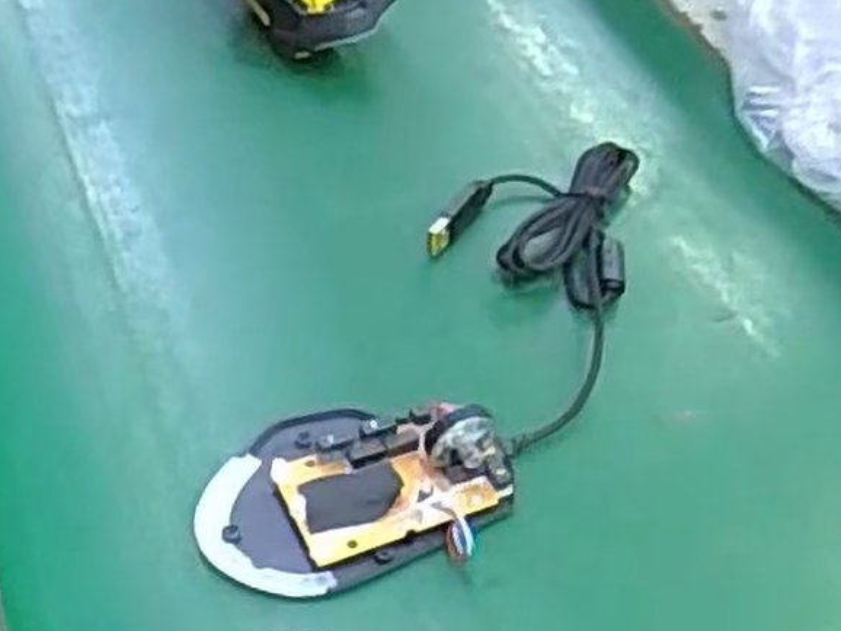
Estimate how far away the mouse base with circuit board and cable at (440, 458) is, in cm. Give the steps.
Endpoints: (635, 152), (254, 591)
Real size: about 22.8 cm
Size in pixels = sqrt((635 - 254)^2 + (591 - 152)^2) = 581 px
Focal length: about 1140 px
Depth = focal length * real size / size in pixels = 1140 * 22.8 / 581 = 44.7 cm
